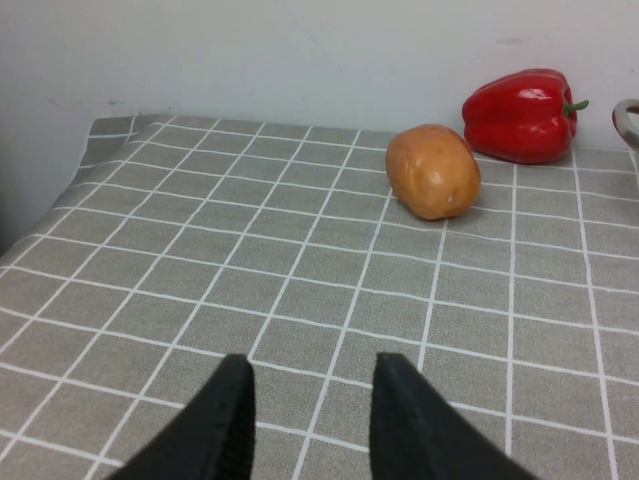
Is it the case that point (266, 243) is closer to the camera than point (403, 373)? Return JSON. {"result": false}
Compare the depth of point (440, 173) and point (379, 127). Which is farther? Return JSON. {"result": "point (379, 127)"}
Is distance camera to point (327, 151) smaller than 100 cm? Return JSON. {"result": true}
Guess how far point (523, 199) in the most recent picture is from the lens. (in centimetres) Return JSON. {"result_cm": 48}
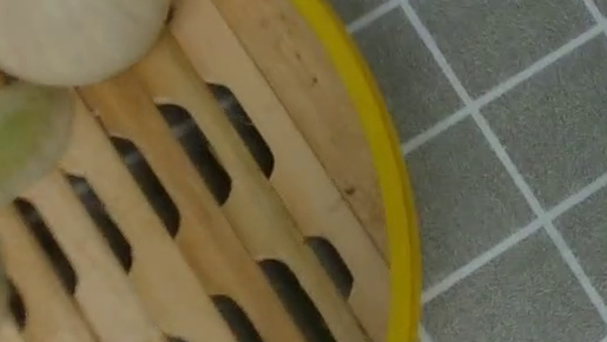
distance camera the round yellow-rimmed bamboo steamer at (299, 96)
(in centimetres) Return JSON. {"result_cm": 27}
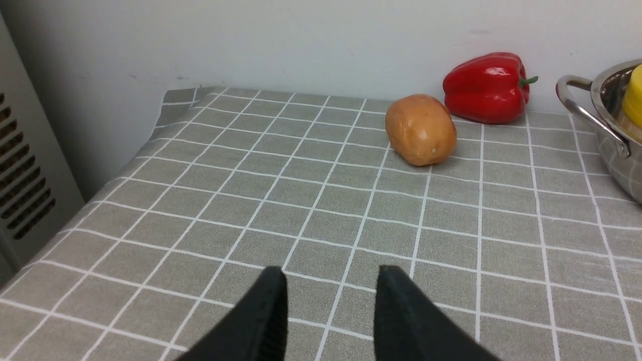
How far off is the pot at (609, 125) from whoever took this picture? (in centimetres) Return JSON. {"result_cm": 37}
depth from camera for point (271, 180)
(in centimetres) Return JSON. {"result_cm": 43}
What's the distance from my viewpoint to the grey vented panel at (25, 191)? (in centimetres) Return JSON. {"result_cm": 63}
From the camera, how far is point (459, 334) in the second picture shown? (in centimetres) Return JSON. {"result_cm": 28}
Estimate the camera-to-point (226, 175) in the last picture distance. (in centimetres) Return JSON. {"result_cm": 44}
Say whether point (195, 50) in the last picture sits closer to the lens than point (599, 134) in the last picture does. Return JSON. {"result": false}
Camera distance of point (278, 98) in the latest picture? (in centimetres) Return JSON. {"result_cm": 59}
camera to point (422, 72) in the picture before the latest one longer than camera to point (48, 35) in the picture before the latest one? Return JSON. {"result": true}
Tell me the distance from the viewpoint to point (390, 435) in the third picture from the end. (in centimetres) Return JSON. {"result_cm": 10}
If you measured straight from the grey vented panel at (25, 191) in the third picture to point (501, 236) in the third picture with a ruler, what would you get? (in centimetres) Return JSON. {"result_cm": 61}
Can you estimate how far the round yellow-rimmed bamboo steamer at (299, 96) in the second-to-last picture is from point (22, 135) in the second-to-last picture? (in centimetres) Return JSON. {"result_cm": 7}
